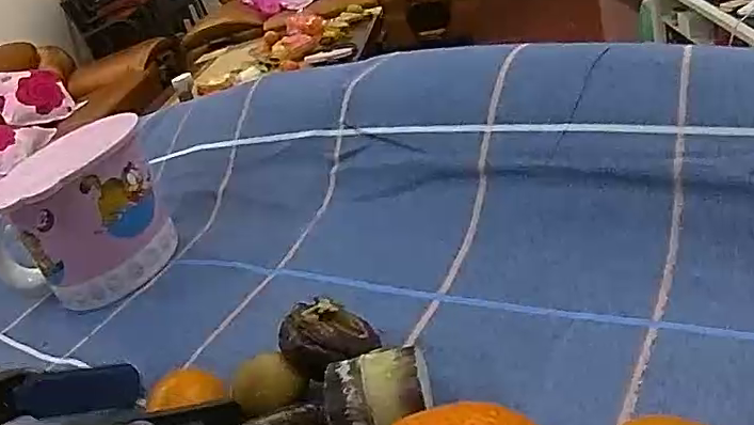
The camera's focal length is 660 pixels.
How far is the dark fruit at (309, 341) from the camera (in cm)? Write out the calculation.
Real span ≈ 3.1 cm
Edges: (283, 356), (357, 315)
Span in the image = √((357 - 283)² + (356 - 315)²) = 85 px
Depth = focal length · real span / span in the image = 660 · 3.1 / 85 = 24.1 cm
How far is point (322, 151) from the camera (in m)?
0.352
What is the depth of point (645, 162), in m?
0.266
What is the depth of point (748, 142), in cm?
24.7
